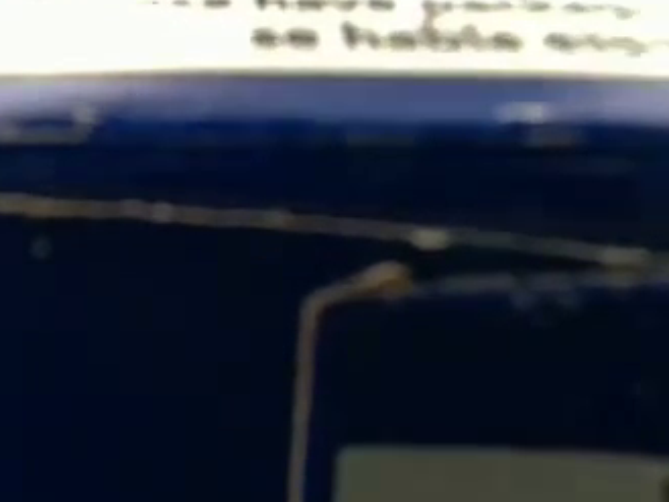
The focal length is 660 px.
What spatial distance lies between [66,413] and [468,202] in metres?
0.032

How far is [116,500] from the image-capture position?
49 mm

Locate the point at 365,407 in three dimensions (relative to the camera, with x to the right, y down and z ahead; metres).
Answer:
(0.002, 0.011, 0.049)

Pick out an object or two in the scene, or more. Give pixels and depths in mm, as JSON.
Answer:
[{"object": "cereal box", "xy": [271, 248], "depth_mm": 44}]

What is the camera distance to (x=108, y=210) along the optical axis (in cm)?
4.1

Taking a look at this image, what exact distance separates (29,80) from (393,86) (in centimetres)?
2.5

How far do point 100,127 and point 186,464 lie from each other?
0.025m

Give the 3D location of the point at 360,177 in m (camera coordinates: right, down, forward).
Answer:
(0.002, -0.005, 0.043)

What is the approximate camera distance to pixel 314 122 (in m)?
0.042

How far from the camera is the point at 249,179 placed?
4.2cm

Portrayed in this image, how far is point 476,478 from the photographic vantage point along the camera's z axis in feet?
0.171

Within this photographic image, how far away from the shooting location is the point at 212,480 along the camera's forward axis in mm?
50

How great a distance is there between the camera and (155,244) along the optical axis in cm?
4.3

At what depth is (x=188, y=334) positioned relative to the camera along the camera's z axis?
4.6cm

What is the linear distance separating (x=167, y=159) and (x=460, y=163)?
19 mm
